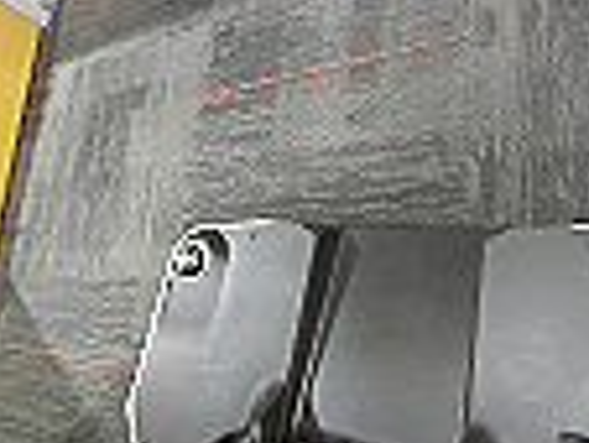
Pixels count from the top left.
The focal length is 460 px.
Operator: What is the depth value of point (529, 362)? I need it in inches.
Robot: Around 14.6 inches.
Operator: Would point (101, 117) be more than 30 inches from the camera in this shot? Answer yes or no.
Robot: Yes.
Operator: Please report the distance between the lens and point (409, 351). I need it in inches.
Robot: Around 17.9 inches.
